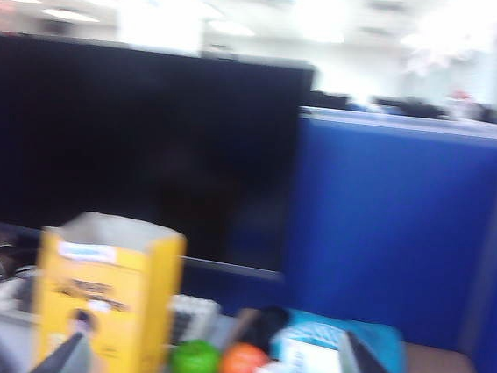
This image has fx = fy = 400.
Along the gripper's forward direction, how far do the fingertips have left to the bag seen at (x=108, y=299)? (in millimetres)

271mm.

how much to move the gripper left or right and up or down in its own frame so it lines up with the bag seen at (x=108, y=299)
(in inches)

6.7in left, 11.4in down.

